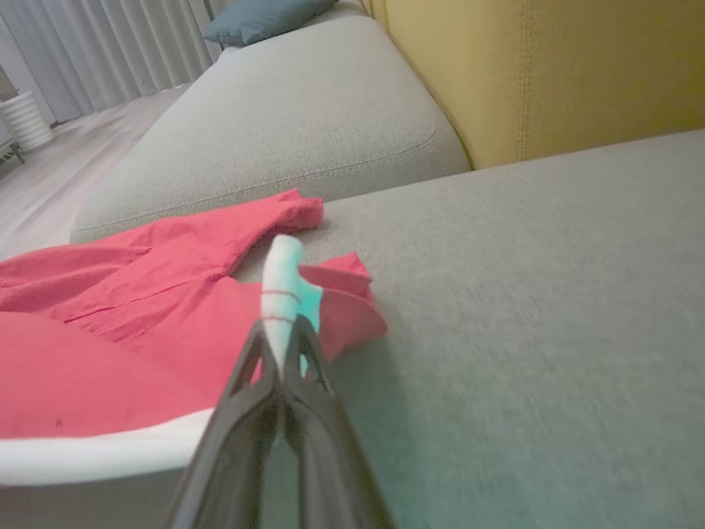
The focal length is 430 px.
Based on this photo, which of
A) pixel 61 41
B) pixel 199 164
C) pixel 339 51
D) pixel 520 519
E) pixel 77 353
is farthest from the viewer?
pixel 61 41

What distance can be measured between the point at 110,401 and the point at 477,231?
0.218m

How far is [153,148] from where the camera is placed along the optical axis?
66.1 centimetres

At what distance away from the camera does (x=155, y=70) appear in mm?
3395

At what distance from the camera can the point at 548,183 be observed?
12.20 inches

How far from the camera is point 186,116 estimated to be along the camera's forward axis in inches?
30.19

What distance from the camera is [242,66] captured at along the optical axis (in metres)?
1.065

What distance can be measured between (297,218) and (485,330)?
153 millimetres

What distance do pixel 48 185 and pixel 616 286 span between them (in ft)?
8.283

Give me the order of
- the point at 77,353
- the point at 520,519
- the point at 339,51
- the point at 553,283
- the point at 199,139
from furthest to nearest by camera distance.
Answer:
the point at 339,51
the point at 199,139
the point at 553,283
the point at 77,353
the point at 520,519

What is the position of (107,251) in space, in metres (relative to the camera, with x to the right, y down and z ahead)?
(-0.195, -0.012, 0.317)

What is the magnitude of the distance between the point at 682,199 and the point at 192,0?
12.298 feet

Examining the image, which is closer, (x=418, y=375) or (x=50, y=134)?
(x=418, y=375)

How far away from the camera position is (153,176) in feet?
1.888

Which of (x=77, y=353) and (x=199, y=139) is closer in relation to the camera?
(x=77, y=353)

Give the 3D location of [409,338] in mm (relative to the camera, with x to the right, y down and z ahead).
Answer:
(26, 35, 205)

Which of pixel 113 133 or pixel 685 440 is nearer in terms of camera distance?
pixel 685 440

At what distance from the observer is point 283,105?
66.0 cm

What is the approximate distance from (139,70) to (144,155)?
3402mm

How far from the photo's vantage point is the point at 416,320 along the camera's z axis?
0.214 metres

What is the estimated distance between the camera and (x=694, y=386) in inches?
6.57

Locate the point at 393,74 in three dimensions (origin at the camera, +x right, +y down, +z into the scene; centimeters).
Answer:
(6.2, -30.8, 73.4)

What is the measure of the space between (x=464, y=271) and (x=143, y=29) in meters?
3.900
